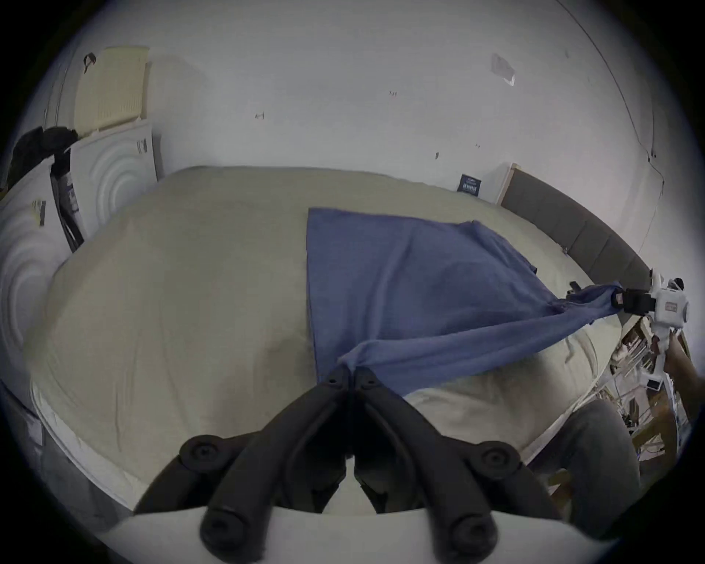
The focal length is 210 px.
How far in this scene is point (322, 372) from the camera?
19.3cm

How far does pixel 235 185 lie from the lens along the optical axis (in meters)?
0.57

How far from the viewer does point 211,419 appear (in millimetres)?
134

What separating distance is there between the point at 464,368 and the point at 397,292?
0.460 ft

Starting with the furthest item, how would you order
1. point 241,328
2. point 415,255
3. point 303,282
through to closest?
point 415,255 > point 303,282 > point 241,328

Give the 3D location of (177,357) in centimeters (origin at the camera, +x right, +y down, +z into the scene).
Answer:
(-19.2, 8.2, 16.6)

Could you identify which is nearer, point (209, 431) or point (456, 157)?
point (209, 431)

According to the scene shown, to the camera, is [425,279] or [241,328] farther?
[425,279]

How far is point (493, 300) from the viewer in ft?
1.02

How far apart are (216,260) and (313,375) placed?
0.785 feet

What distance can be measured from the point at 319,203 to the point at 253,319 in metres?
0.38

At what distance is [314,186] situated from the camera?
25.19 inches

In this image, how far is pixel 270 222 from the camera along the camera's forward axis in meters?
0.40

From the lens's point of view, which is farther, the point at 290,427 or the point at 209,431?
the point at 209,431

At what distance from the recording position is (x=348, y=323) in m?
0.24

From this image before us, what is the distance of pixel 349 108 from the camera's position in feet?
2.58

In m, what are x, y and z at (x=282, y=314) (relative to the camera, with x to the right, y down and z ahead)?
(-0.085, 0.038, 0.242)

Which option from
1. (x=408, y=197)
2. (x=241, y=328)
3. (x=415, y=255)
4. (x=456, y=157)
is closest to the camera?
(x=241, y=328)

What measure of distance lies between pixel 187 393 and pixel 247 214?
1.247 ft

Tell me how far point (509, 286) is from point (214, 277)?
53.0 cm

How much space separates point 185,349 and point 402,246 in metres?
0.39

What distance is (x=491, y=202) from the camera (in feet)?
4.01

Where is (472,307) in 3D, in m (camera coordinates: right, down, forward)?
(0.186, 0.038, 0.289)
